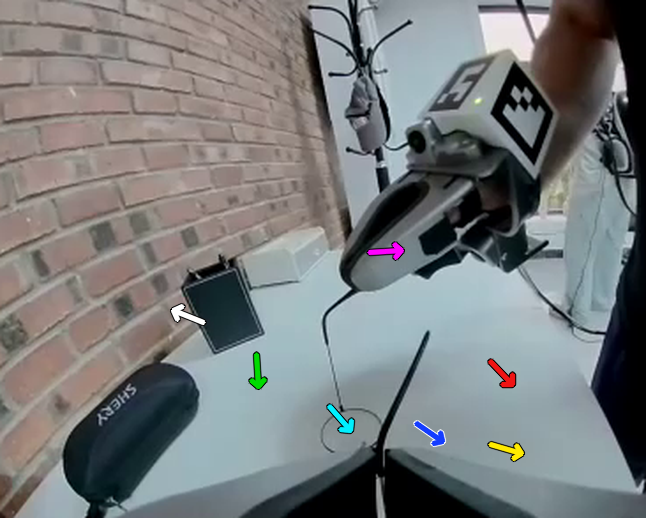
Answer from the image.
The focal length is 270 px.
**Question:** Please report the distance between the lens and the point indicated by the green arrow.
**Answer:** 297 millimeters

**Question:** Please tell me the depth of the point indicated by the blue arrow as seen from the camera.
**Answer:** 160 millimeters

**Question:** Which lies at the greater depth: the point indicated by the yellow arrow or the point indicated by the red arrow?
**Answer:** The point indicated by the red arrow

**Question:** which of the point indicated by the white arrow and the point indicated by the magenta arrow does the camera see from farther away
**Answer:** The point indicated by the white arrow

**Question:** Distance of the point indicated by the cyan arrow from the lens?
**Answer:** 200 millimeters

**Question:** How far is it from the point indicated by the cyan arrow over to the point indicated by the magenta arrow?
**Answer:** 161 millimeters

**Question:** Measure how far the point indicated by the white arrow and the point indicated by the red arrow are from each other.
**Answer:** 567 millimeters

